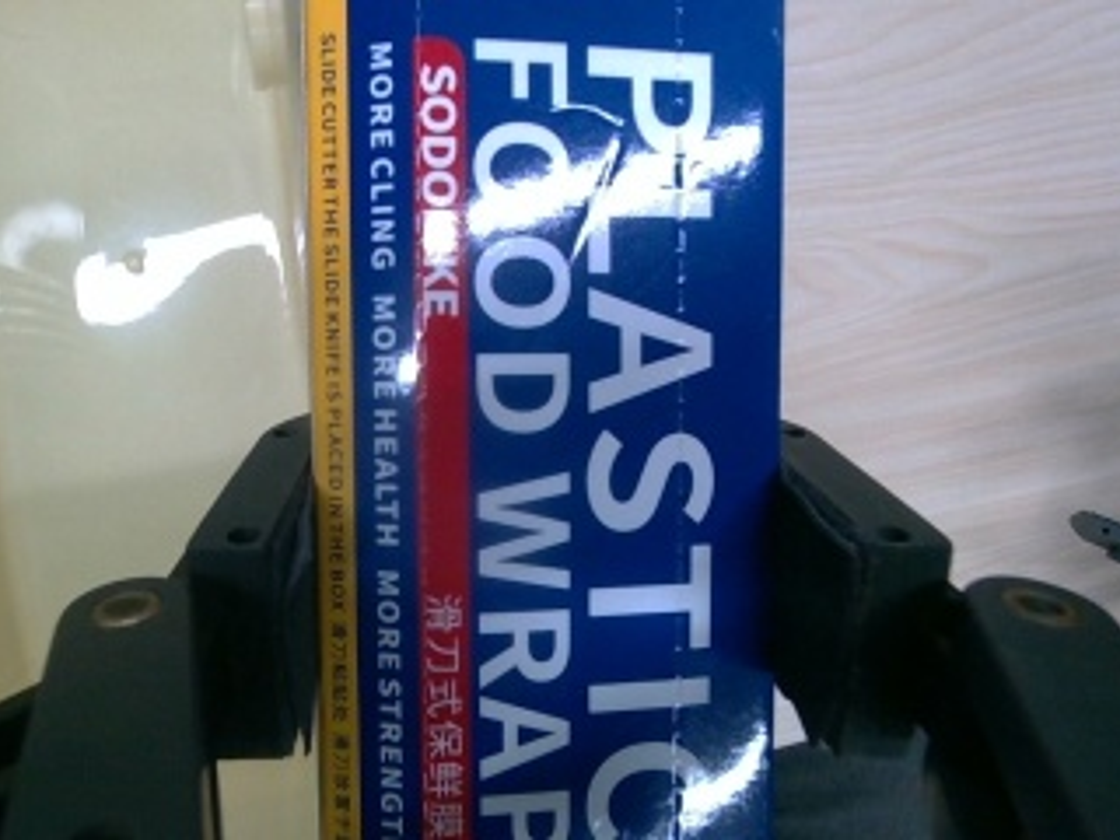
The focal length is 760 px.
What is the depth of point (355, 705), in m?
0.083
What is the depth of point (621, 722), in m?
0.085
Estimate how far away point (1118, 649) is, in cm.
6.2
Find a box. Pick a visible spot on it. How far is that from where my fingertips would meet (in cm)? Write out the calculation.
Where the fingertips would meet: pixel (520, 470), depth: about 11.4 cm
Box: pixel (544, 134), depth: about 8.2 cm
Ahead = object depth - fingertip depth = 8.2 - 11.4 = -3.2 cm
Right of the fingertips: about 0.0 cm
Down from the fingertips: about -3.8 cm
Total distance = sqrt(ahead^2 + right^2 + down^2) = sqrt((-3.2)^2 + 0.0^2 + (-3.8)^2) = 5.0 cm
